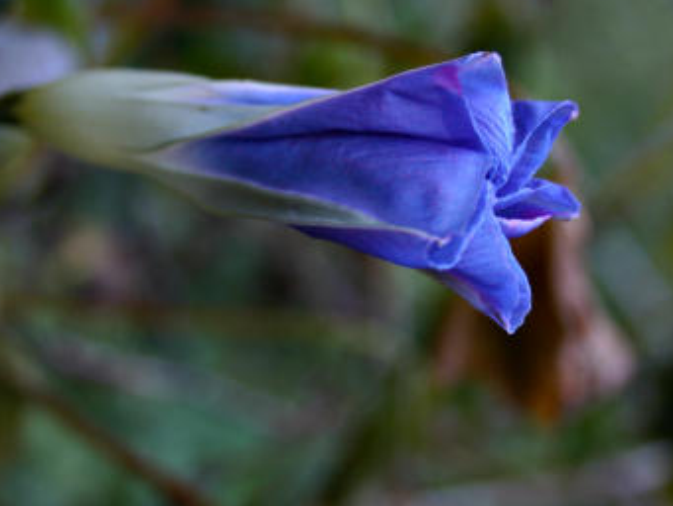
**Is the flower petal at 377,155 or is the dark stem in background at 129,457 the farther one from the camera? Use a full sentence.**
Seen from the camera, of the flower petal at 377,155 and the dark stem in background at 129,457 the further one is the dark stem in background.

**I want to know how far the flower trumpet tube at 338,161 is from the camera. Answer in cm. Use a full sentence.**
The flower trumpet tube at 338,161 appears at a camera distance of 16.0 centimetres.

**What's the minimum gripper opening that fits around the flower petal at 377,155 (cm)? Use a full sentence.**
In reality, the flower petal at 377,155 is 1.8 centimetres wide.

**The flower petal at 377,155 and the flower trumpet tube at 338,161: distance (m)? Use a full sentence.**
The flower petal at 377,155 and the flower trumpet tube at 338,161 sit about 0.004 metres from each other.

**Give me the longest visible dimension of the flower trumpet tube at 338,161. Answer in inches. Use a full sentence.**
The physical length of the flower trumpet tube at 338,161 comes to roughly 2.3 inches.

